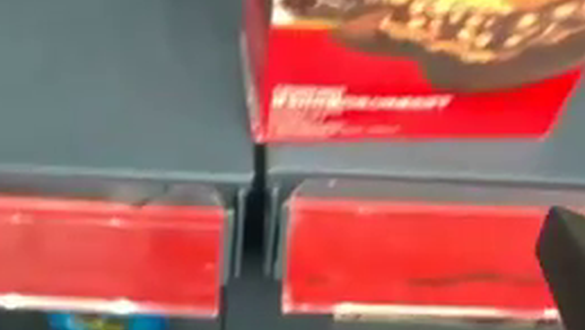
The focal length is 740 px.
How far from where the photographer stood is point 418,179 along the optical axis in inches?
9.54

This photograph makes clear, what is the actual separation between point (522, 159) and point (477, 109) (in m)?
0.025

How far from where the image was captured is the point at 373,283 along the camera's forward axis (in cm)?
24.6

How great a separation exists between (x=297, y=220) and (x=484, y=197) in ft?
0.195

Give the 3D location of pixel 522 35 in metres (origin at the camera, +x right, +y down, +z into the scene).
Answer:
(0.063, -0.035, 0.220)

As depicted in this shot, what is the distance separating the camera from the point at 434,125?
245mm

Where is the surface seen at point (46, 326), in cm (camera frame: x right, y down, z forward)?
(-21.6, 14.1, 61.8)

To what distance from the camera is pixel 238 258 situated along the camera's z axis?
0.800ft

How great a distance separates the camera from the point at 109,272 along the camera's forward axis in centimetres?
23.8

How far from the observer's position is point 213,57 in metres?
0.271

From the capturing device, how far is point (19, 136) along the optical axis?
23.9 cm

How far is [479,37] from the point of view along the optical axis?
0.218 meters

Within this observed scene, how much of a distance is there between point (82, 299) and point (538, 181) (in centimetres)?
15.4

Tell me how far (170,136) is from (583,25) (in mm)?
127

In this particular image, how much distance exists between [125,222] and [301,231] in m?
0.056

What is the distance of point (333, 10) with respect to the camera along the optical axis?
0.670 feet

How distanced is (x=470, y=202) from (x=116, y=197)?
4.41 inches

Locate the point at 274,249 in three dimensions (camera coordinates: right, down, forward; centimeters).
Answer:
(-0.7, 2.8, 24.5)
